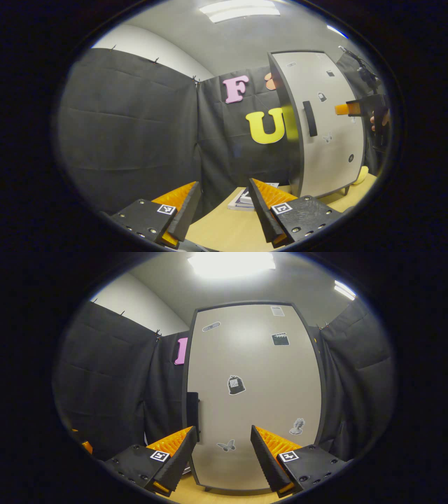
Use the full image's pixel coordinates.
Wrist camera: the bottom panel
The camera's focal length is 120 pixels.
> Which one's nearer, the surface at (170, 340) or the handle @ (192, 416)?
The handle @ (192, 416).
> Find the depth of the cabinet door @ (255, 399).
0.262 m.
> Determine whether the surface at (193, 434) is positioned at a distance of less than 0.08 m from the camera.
No.
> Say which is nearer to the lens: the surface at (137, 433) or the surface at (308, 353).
The surface at (308, 353).
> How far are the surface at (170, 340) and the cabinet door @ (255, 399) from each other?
1.163 m.
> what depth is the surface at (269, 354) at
0.269 m.
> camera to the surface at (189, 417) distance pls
0.273 m.
